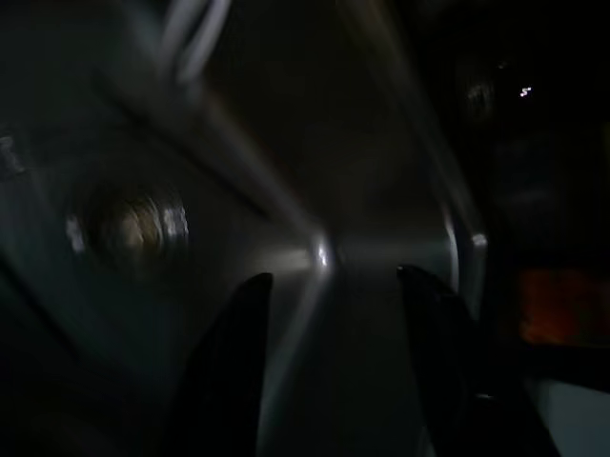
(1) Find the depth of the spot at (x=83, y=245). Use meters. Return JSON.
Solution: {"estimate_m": 0.298}
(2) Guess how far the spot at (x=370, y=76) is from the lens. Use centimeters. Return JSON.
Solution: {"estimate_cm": 34.5}
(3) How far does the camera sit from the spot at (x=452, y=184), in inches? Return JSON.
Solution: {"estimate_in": 15.9}
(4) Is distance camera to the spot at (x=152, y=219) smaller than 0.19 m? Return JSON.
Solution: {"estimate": false}
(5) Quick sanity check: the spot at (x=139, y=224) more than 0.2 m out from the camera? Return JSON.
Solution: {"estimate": true}
